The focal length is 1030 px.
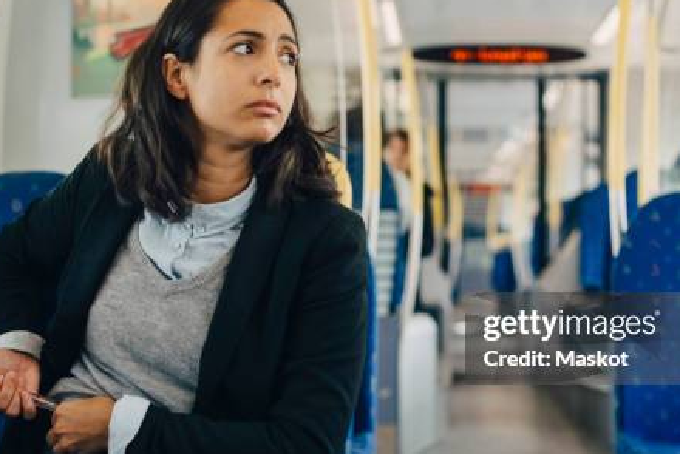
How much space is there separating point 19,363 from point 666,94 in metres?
9.17

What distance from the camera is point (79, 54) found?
11.5 ft

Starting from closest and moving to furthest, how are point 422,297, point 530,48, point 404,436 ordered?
point 404,436 < point 422,297 < point 530,48

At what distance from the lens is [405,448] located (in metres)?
4.70

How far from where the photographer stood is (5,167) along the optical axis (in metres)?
3.61

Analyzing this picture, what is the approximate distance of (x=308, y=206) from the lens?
143 cm

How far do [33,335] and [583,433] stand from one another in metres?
4.56

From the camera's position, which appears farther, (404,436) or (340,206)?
(404,436)

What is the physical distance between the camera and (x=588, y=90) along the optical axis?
11.2 meters

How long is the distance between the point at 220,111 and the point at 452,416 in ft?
16.5

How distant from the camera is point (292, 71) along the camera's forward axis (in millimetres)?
1461

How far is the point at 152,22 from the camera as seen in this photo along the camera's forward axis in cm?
341

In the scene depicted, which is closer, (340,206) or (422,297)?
(340,206)

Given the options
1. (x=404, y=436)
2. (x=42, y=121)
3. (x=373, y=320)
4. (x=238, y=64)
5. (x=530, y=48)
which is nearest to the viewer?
(x=238, y=64)

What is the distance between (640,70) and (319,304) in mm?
9791

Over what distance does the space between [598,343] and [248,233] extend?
944mm

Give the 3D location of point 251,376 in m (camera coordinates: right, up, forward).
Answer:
(-0.11, -0.19, 1.33)

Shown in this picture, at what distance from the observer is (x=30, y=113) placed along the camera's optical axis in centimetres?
356

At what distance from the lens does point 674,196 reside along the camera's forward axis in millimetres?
2614

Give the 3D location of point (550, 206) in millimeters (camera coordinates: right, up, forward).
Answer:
(2087, 207, 10131)

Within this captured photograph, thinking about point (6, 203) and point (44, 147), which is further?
point (44, 147)

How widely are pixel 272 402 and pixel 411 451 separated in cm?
357

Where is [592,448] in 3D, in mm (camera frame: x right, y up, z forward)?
(1254, -1102, 5069)
